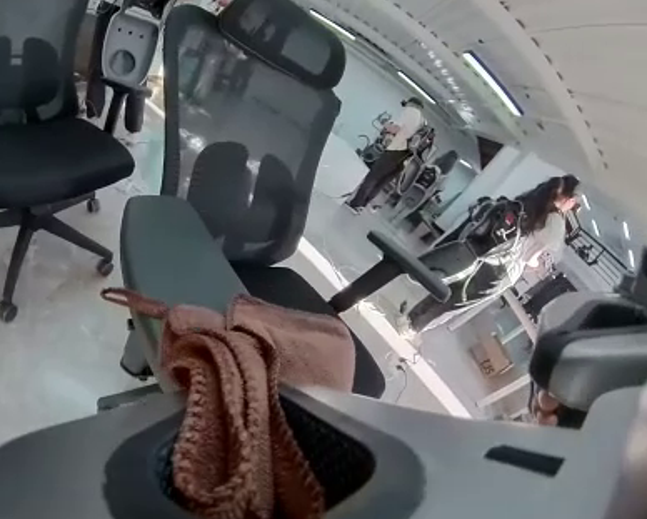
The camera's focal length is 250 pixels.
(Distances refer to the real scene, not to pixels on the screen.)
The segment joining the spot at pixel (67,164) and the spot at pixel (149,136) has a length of 5.2 ft.
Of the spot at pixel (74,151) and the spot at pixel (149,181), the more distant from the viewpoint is the spot at pixel (149,181).
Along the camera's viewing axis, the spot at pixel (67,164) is 1.3 ft out.
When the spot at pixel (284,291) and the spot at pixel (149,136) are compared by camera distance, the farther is the spot at pixel (149,136).
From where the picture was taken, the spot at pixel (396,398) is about 4.7 ft away.
